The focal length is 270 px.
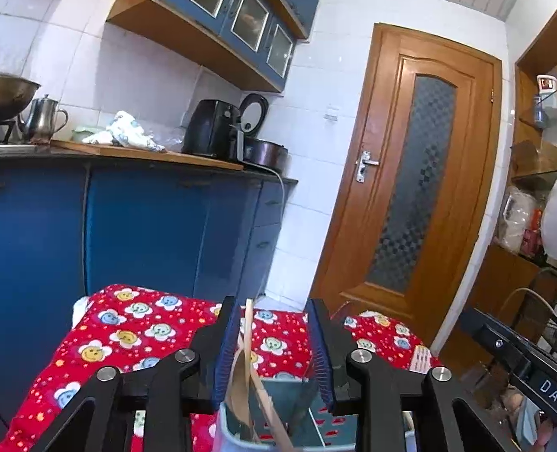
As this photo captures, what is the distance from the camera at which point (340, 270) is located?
152.2 cm

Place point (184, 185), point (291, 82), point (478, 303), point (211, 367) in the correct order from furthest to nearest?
1. point (291, 82)
2. point (478, 303)
3. point (184, 185)
4. point (211, 367)

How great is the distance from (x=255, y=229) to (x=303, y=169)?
0.501 meters

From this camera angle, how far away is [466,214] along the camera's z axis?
122.9 centimetres

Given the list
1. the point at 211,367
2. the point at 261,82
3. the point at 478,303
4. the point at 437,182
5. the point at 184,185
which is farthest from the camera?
the point at 261,82

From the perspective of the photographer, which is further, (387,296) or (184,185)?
(387,296)

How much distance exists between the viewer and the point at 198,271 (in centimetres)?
97.2

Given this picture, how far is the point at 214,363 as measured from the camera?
0.241 feet

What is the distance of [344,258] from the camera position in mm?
1507

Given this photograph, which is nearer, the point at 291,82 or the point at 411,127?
the point at 411,127

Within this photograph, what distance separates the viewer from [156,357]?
0.266 meters

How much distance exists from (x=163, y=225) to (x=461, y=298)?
1.518 metres

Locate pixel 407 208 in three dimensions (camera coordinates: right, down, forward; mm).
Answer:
(716, -100, 1359)

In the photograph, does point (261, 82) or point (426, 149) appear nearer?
point (426, 149)

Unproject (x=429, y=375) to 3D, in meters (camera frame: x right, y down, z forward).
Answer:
(0.046, 0.045, 0.063)

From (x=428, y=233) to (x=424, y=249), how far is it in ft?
0.303

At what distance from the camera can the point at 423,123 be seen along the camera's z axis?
126.8 cm

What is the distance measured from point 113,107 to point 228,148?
1.850 ft

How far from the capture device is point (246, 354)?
0.480 ft

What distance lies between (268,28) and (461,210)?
144.2 centimetres

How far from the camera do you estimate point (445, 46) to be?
3.698 feet

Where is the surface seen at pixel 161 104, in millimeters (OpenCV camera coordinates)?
(-561, -593, 1112)

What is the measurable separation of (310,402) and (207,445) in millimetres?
116
